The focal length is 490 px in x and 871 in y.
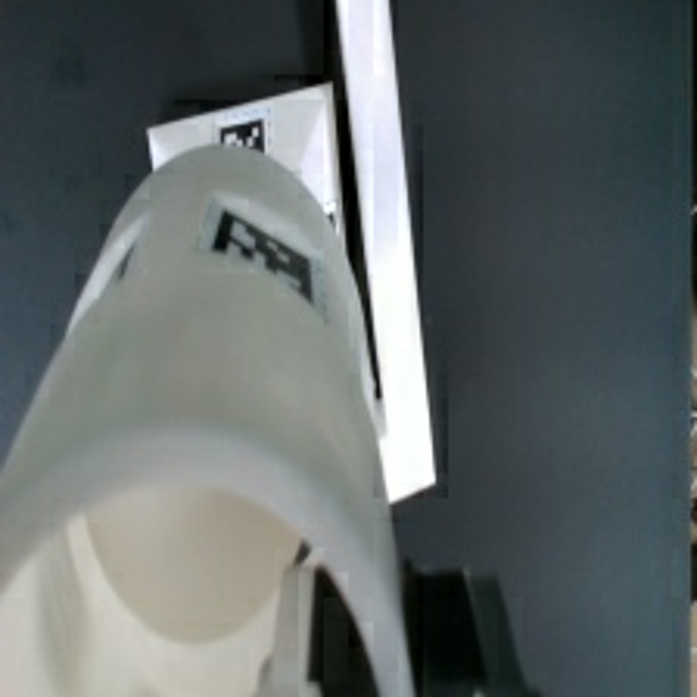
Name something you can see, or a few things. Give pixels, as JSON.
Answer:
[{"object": "shade", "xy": [219, 406]}]

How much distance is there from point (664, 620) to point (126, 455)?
335mm

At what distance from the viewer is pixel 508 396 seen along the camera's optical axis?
27.4 centimetres

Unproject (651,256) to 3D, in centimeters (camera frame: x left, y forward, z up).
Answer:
(-16.2, 26.7, 2.6)

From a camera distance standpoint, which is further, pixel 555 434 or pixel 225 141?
pixel 555 434

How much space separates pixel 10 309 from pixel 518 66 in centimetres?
26.3

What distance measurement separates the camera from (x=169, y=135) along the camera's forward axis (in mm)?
228

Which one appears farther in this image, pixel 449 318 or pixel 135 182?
pixel 449 318

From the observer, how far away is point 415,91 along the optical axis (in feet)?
0.803

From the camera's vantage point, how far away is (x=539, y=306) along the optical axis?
26.7cm

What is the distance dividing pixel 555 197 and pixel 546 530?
109 millimetres

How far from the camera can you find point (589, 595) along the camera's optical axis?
11.69 inches

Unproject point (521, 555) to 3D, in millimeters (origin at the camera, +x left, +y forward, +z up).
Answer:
(-99, 289, -70)

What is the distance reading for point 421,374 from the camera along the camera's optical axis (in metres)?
0.239

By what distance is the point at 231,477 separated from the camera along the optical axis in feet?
0.240

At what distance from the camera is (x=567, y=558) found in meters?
0.292

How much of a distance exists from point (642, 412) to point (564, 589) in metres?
0.073

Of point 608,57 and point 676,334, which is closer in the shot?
point 608,57
